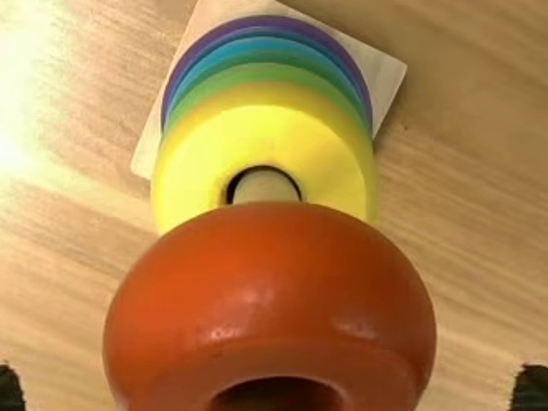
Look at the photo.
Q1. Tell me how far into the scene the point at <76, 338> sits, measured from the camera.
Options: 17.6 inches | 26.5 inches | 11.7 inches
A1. 11.7 inches

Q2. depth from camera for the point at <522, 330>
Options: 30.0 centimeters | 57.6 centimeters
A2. 30.0 centimeters

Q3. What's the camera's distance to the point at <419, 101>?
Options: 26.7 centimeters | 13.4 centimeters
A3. 26.7 centimeters

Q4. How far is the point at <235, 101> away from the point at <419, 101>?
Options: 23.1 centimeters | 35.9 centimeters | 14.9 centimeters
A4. 14.9 centimeters

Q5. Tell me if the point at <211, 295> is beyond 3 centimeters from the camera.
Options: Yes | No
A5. Yes

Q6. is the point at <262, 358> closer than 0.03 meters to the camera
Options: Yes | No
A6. No

